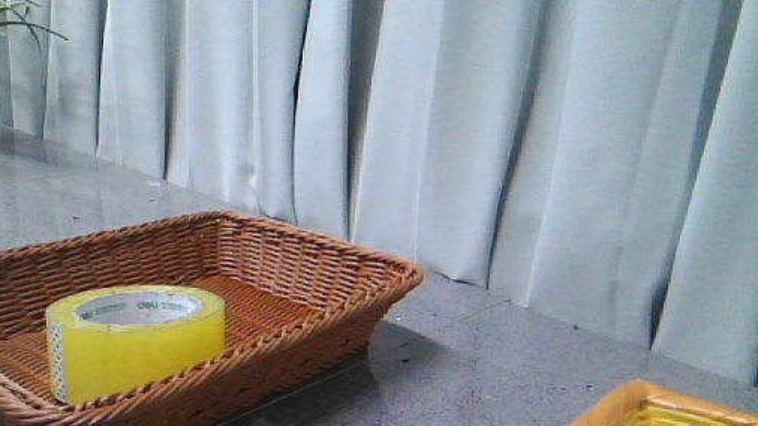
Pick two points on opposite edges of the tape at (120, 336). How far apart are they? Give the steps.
Physical span: about 10.6 cm
Opposite edges: (49, 355), (223, 309)
Apparent span = sqrt((223 - 49)^2 + (355 - 309)^2) = 180 px
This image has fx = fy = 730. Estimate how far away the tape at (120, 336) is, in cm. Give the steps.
Distance from the camera = focal length * physical span / apparent span = 730 * 10.6 / 180 = 43.0 cm
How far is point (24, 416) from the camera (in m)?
0.34
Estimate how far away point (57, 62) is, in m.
1.25
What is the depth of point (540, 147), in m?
0.68
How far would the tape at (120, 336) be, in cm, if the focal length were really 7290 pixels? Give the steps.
Distance from the camera = focal length * physical span / apparent span = 7290 * 10.6 / 180 = 429.3 cm
